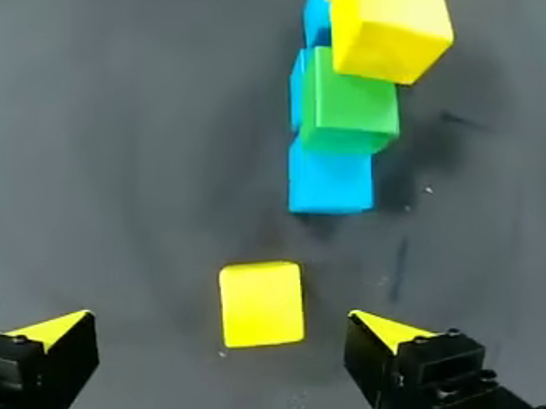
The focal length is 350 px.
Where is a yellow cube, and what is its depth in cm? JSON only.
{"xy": [261, 296], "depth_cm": 12.4}
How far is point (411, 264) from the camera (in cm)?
15.4
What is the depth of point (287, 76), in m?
0.169
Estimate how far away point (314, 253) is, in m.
0.156
